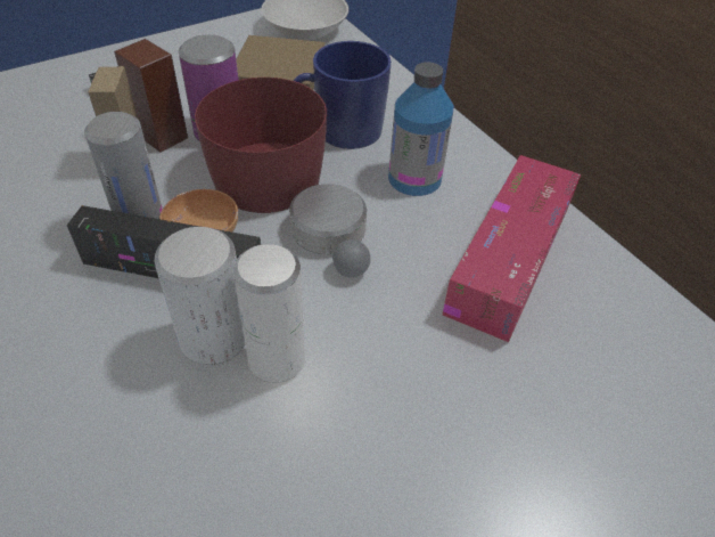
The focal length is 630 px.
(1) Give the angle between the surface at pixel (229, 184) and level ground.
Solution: Approx. 84 deg
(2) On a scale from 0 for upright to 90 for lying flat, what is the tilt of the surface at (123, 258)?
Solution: Approx. 0 deg
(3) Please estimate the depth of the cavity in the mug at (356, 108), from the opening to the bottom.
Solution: Approx. 97 millimetres
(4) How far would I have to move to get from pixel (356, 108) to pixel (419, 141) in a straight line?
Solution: Approx. 110 millimetres
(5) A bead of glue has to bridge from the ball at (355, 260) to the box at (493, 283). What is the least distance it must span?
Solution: Approx. 88 millimetres
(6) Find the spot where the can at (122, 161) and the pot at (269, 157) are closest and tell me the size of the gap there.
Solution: Approx. 61 millimetres
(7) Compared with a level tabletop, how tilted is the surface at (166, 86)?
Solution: Approx. 90 deg
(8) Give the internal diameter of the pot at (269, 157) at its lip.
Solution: Approx. 144 millimetres
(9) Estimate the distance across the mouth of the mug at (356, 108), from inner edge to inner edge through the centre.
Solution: Approx. 88 millimetres
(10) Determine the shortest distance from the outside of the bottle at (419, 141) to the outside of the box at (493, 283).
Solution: Approx. 78 millimetres
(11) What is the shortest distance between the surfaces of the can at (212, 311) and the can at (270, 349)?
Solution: Approx. 8 millimetres
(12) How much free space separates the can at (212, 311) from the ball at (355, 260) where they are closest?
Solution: Approx. 108 millimetres
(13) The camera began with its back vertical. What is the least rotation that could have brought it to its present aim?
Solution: Approx. 48 deg
